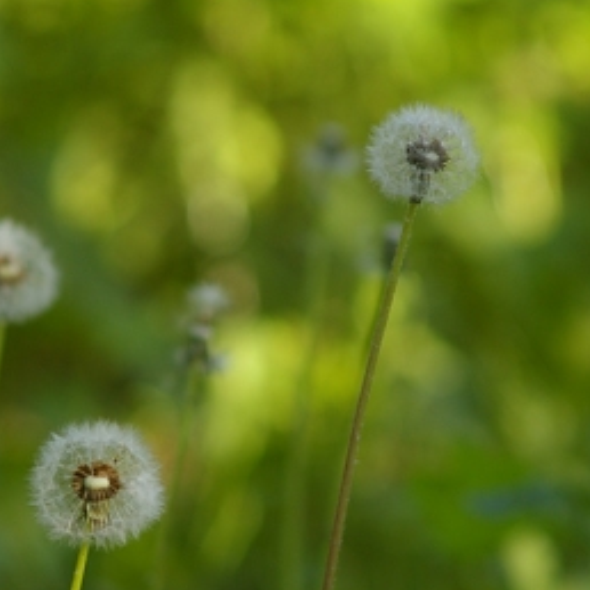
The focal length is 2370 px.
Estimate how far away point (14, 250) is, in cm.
91.9
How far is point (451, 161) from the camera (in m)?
0.758
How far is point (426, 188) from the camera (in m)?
0.755
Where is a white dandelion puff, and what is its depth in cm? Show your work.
Pixel: (97, 485)
Endpoints: (30, 481), (163, 490)
Apparent size = √((163 - 30)² + (490 - 481)²) = 133 px
Actual size ≈ 4.2 cm
Distance from the camera = focal length × actual size / apparent size = 2370 × 4.2 / 133 = 74.8 cm
